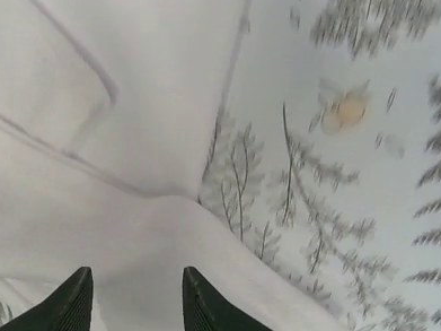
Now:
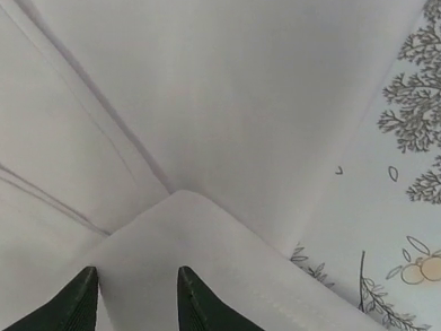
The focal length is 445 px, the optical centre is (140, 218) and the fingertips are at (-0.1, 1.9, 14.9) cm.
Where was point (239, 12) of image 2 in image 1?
out of view
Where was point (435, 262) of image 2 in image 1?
[349, 106]
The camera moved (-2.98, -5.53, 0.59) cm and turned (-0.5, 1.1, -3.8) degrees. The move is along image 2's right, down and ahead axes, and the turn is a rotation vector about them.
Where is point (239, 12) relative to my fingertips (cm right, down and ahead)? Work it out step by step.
Match in image 1: out of view, so can't triangulate
Depth by eye: about 14.7 cm
Right of the camera = (x - centre x) * depth / focal length = (239 - 140) * 14.7 / 445 = 3.3 cm
Down from the camera = (y - centre y) * depth / focal length = (12 - 218) * 14.7 / 445 = -6.8 cm
Offset = (right, down, depth) - fingertips = (3.3, -6.8, 14.7) - (-0.1, 1.9, 14.9) = (3.4, -8.7, -0.2) cm
Between the fingers? no
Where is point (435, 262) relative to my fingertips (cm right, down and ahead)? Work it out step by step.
Match in image 1: (349, 106)
Lens distortion: small
Without the rotation = (349, 106) rotated by (0.5, -1.1, 3.8) degrees = (346, 117)
Disparity in y = 117 - 262 = -145 px
Pixels from centre = 117 - 218 = -101 px
Depth = (focal length * move down - pixels from centre * move ahead) / disparity = (445 * (-5.53) - (-101) * 0.59) / (-145) = (-2460.85 - (-59.59)) / (-145) = -2401.26 / (-145) = 16.6 cm
Right of the camera: about 11.2 cm
Down from the camera: about 1.7 cm
Offset = (right, down, depth) - fingertips = (11.2, 1.7, 16.6) - (-0.1, 1.9, 14.9) = (11.3, -0.2, 1.7) cm
Between the fingers? no
